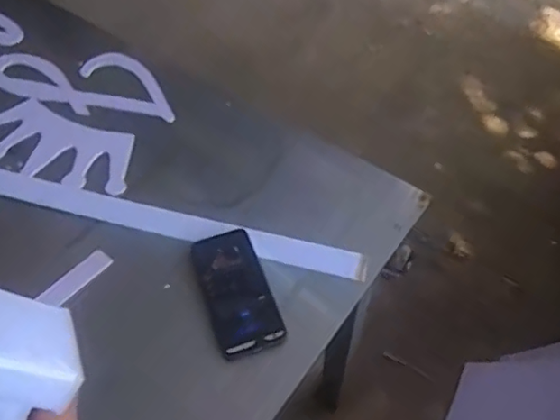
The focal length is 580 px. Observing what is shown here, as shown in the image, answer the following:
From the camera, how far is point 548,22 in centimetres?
242.6

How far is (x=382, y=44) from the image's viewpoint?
225.4cm

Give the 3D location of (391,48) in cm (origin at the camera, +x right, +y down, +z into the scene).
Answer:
(43.2, -62.6, 225.3)

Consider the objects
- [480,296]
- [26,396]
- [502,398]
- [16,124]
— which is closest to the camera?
[26,396]

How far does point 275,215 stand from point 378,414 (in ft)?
2.544

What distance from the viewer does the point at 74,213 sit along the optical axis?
79.2 centimetres

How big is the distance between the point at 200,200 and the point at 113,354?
24.5 cm

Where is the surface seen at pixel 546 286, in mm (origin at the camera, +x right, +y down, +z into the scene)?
(734, 210, 1604)

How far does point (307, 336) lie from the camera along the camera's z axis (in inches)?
26.68

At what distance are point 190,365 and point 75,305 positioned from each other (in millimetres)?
165

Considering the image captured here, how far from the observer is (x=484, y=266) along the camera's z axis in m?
1.651

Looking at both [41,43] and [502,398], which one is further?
[502,398]

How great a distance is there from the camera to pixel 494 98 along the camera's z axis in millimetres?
2190

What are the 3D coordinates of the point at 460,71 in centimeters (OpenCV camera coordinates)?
(68.2, -52.3, 220.5)

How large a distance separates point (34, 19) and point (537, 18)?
2.109 m

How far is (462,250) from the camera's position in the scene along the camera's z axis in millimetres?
1645

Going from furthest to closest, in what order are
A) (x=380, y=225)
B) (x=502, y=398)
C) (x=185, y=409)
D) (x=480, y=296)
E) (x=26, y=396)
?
(x=480, y=296) > (x=502, y=398) > (x=380, y=225) > (x=185, y=409) > (x=26, y=396)

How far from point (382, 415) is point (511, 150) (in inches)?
41.43

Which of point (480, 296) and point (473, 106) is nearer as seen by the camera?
point (480, 296)

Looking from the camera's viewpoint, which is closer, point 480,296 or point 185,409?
point 185,409

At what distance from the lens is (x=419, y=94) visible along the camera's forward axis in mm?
2085

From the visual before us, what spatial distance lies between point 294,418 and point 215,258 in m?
0.676

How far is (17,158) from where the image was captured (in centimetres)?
85.6
